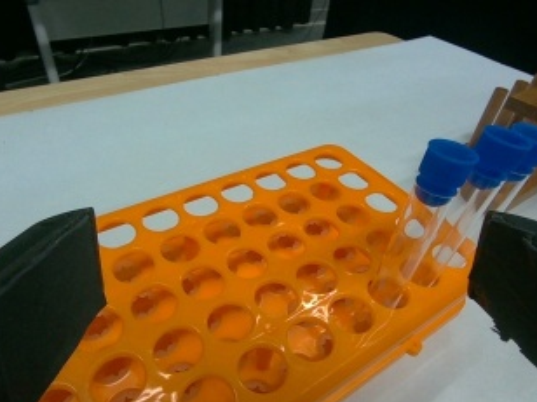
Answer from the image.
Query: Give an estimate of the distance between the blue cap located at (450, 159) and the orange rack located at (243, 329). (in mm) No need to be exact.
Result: It's about 98 millimetres.
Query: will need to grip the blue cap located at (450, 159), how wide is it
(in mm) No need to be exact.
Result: 15 millimetres, roughly.
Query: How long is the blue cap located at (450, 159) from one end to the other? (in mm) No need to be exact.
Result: Best guess, 23 millimetres.
